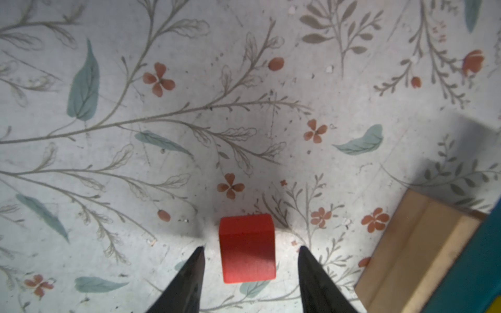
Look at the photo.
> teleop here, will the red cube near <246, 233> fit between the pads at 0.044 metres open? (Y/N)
Y.
